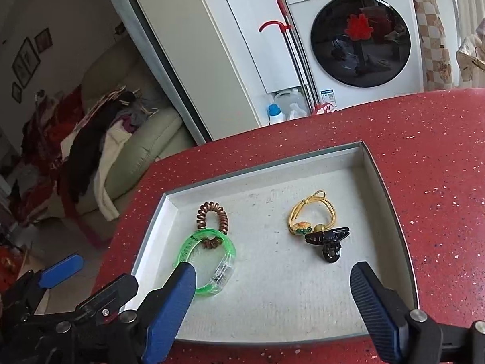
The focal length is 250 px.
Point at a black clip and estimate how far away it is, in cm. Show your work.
Position in the image: (331, 238)
Edges: (326, 230), (332, 262)
Apparent span = sqrt((332 - 326)^2 + (262 - 230)^2) = 33 px
Real span: about 3.1 cm
Depth = focal length * real span / apparent span = 250 * 3.1 / 33 = 23.5 cm
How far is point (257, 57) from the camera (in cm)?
111.8
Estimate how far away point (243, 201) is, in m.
0.32
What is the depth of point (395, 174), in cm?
26.8
